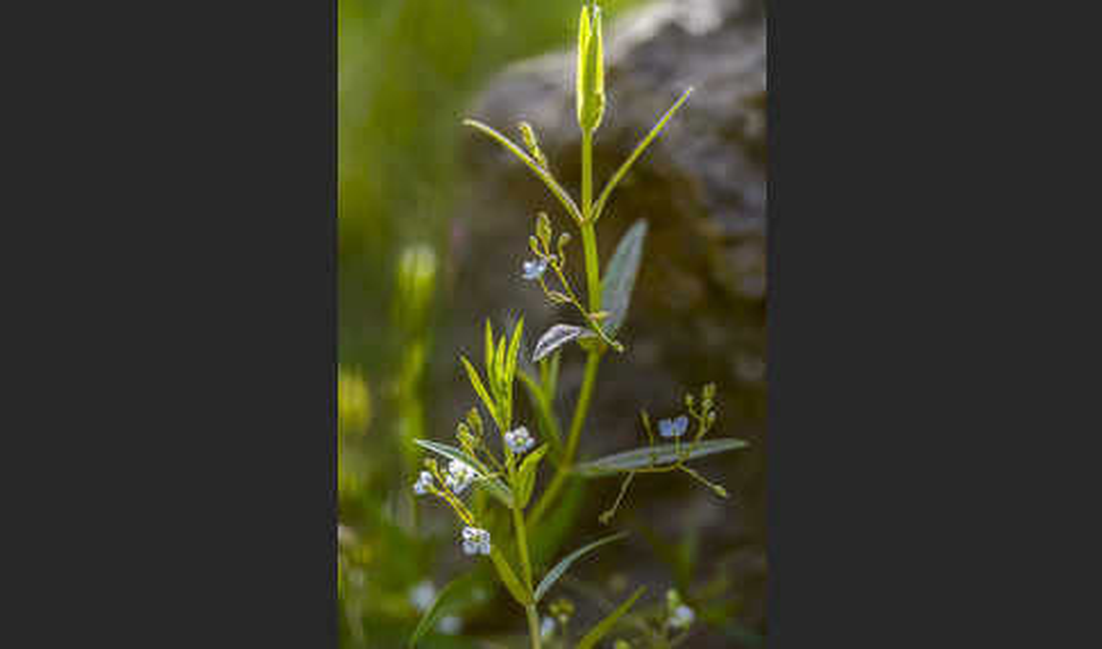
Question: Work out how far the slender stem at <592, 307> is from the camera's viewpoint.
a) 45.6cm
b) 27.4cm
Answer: b

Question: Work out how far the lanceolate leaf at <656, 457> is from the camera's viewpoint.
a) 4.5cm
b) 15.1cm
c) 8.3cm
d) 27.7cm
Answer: d

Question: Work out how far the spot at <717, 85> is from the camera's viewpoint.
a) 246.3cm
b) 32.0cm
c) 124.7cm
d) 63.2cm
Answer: b

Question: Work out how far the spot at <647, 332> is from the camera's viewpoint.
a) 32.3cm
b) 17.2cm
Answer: a

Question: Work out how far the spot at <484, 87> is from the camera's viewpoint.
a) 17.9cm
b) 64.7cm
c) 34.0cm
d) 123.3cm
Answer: c

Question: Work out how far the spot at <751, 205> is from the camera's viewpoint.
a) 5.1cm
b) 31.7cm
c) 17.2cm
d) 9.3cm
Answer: b

